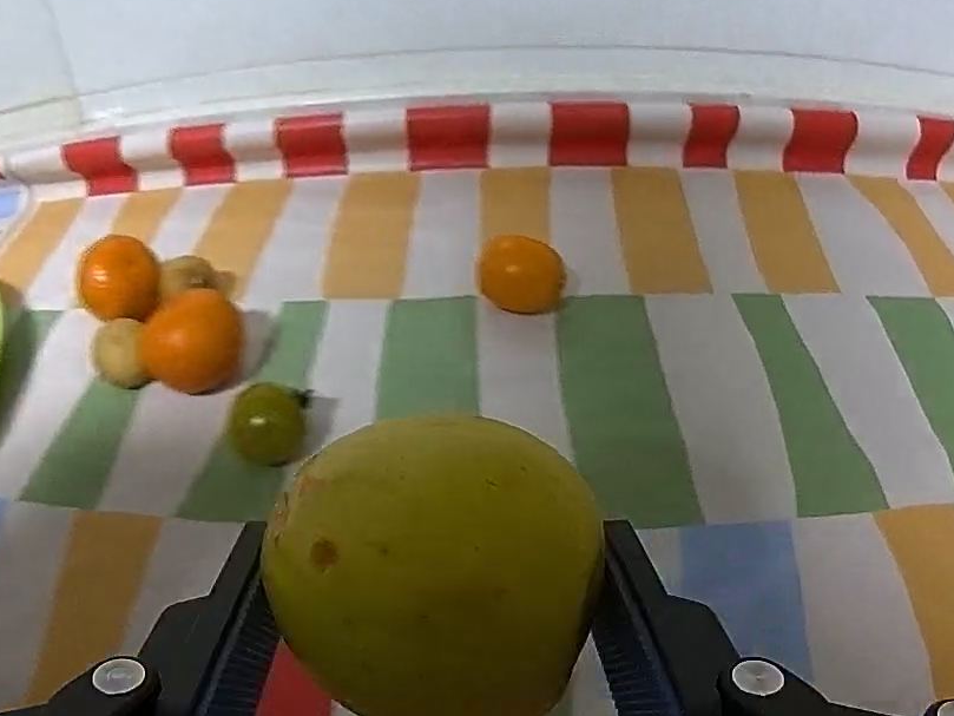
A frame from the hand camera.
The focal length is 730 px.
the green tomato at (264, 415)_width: 0.027 m
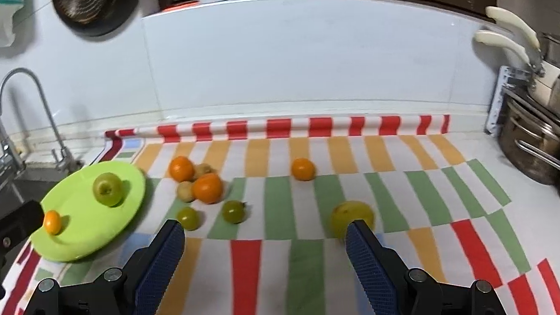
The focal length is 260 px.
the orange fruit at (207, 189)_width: 0.041 m
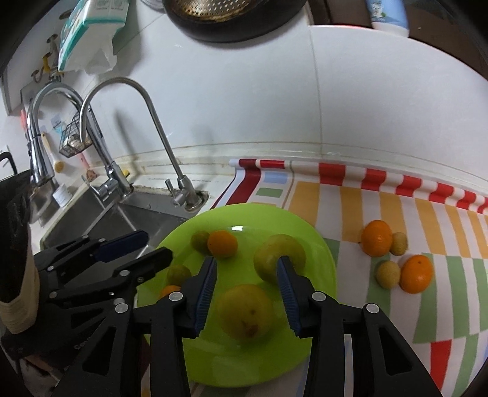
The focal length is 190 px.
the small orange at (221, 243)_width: 0.035 m
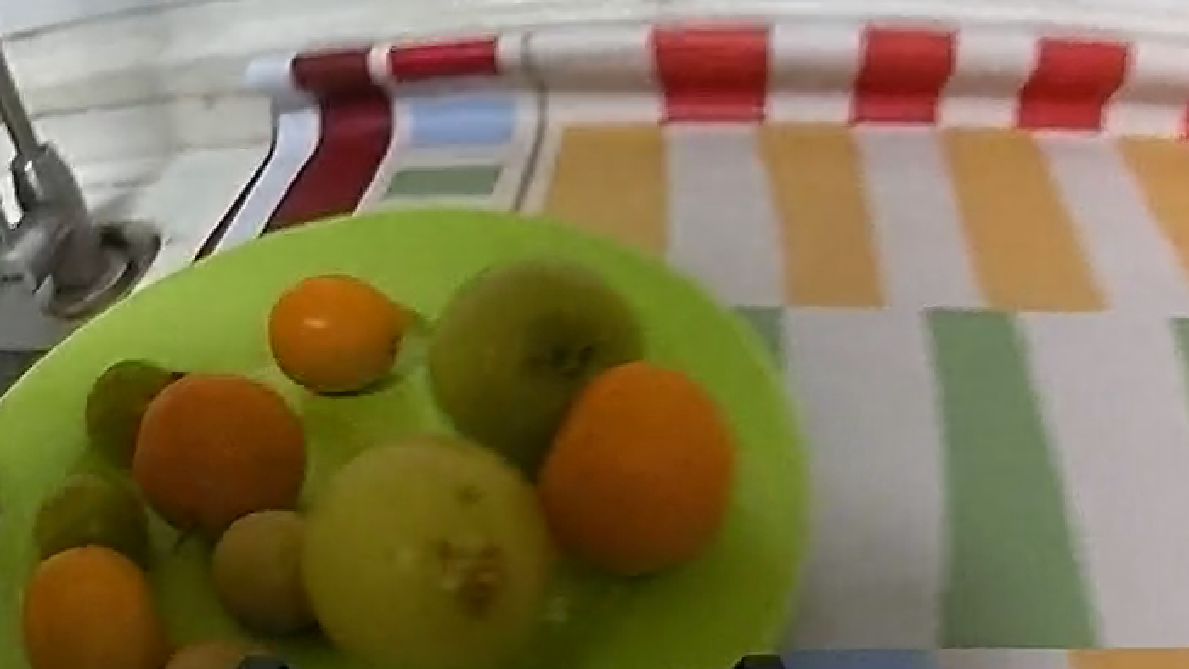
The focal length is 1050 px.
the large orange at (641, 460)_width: 0.036 m
